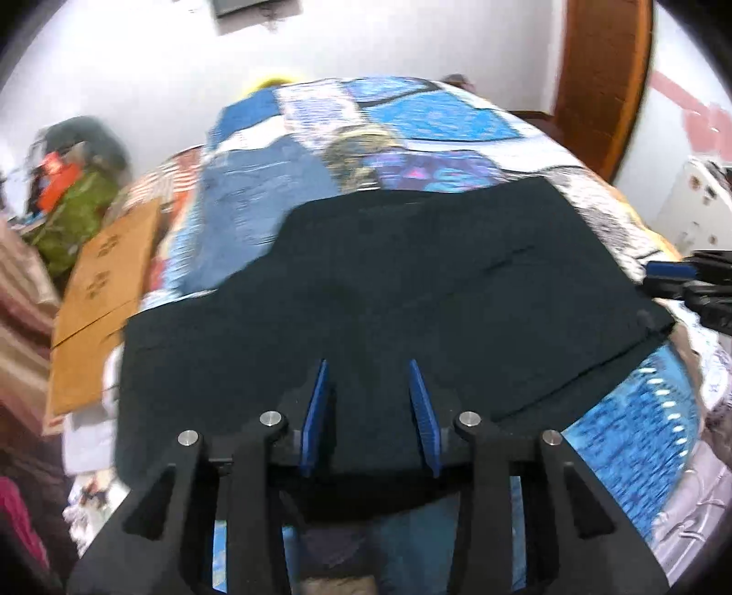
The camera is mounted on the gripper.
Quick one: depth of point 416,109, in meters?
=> ~0.500 m
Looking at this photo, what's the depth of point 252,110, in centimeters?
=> ~53.5 cm
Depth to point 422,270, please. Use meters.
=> ~0.173 m
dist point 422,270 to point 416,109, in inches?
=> ~19.9 in
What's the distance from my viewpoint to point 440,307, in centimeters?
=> ~15.2 cm
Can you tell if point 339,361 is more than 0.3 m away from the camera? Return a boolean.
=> false
